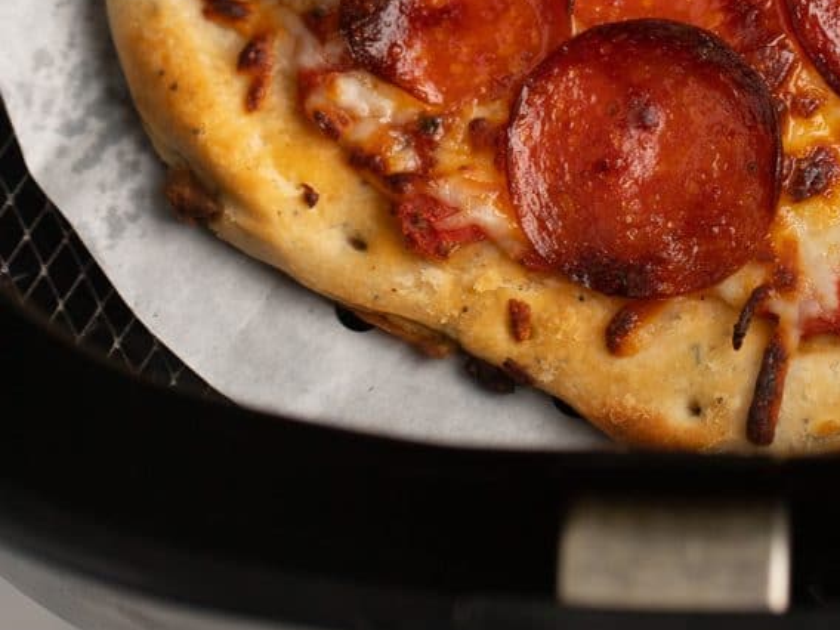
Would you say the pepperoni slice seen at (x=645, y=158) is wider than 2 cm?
Yes.
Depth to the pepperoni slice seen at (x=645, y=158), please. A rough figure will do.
39 cm.
